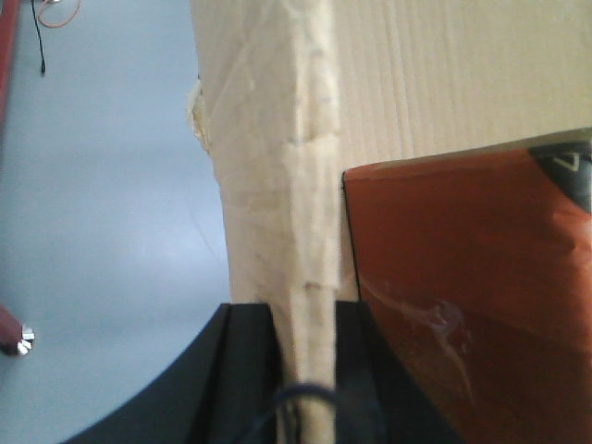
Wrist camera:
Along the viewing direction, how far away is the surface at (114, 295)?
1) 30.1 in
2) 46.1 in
2) 46.1 in
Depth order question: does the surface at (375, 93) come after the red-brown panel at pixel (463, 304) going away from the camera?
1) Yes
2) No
1) Yes
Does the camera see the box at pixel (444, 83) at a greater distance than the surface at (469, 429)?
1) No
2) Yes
2) Yes
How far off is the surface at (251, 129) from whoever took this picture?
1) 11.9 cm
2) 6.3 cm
1) 11.9 cm
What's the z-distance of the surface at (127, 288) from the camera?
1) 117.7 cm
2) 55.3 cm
1) 117.7 cm
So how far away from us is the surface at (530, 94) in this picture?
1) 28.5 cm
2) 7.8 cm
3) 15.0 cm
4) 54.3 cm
1) 28.5 cm
